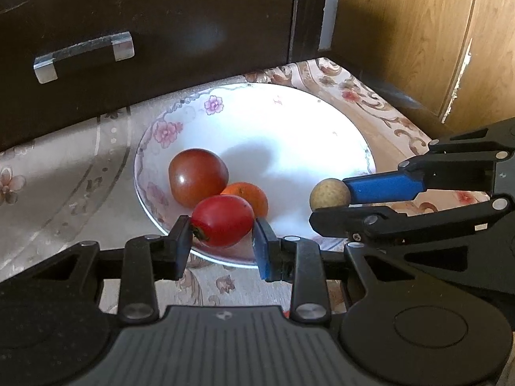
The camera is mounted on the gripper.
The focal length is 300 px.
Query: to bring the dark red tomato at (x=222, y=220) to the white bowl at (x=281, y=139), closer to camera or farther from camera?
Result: Farther
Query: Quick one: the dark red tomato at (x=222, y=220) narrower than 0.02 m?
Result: No
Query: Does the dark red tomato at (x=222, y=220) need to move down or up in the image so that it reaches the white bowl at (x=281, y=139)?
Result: Up
